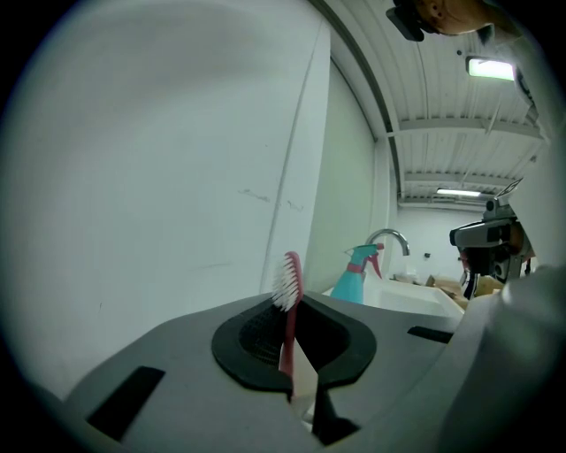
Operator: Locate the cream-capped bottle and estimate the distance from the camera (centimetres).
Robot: I can't answer that: there isn't a cream-capped bottle in the photo.
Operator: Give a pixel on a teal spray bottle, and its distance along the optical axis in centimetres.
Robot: (355, 272), 26.1 cm
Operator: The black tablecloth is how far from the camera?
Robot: This photo doesn't show any black tablecloth.
